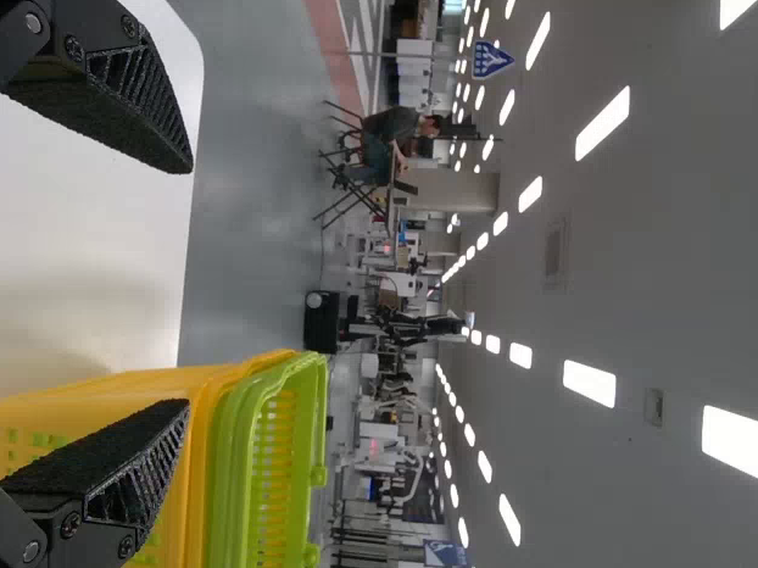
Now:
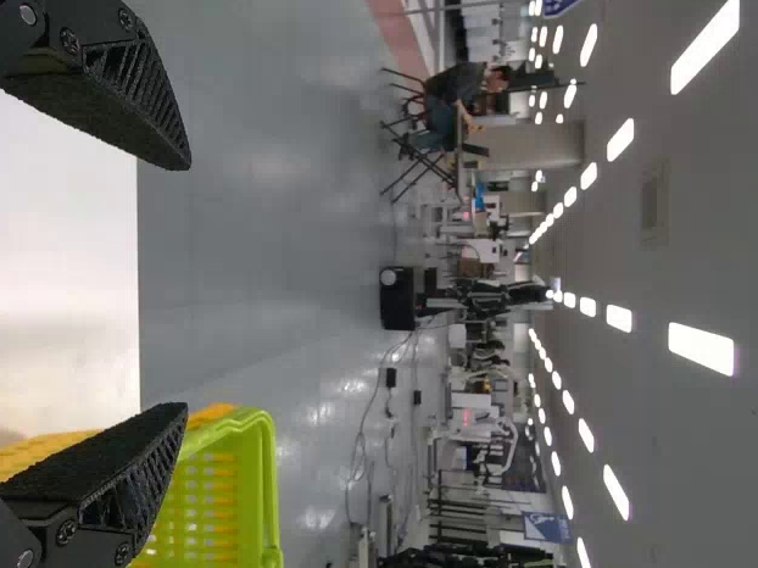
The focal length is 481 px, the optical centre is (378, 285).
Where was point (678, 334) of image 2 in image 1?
[570, 371]
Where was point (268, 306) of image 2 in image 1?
[204, 316]
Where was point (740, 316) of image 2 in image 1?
[622, 356]
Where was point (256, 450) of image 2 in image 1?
[314, 391]
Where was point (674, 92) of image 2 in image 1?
[578, 158]
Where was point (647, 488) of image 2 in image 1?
[538, 514]
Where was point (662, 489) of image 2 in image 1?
[551, 514]
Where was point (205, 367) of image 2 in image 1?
hidden
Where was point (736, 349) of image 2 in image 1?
[618, 383]
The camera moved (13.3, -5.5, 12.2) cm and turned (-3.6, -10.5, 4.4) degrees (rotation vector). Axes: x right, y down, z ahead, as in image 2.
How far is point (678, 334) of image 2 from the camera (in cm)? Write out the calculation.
Match in image 1: (570, 371)
Lens distortion: small
Corrected for the turn = (570, 371) rotated by (3.6, 10.5, -4.4) degrees = (685, 327)
Parallax in x = 685 - 678 = 7 px, too small to triangulate
Estimated depth: about 427.3 cm
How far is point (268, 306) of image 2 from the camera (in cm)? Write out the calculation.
Match in image 1: (204, 316)
Lens distortion: small
Corrected for the turn = (204, 316) rotated by (3.6, 10.5, -4.4) degrees = (300, 294)
Parallax in x = 300 - 268 = 32 px
Pixels from centre = 300 - 378 = -78 px
Depth = (focal length * move right - pixels from centre * move ahead) / parallax = (481 * 13.3 - (-78) * 12.2) / 32 = (6397.3 - (-951.6)) / 32 = 7348.9 / 32 = 229.7 cm
